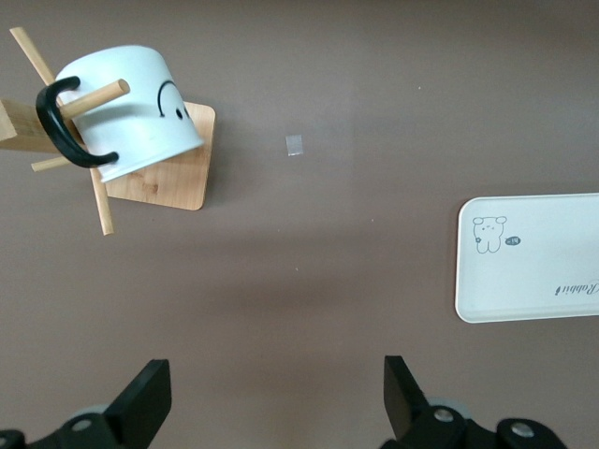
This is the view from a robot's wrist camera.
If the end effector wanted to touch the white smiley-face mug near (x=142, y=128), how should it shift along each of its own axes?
Left: 11.1 cm, up: 12.8 cm, forward: 12.2 cm
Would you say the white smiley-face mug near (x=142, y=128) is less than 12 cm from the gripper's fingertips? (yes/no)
No
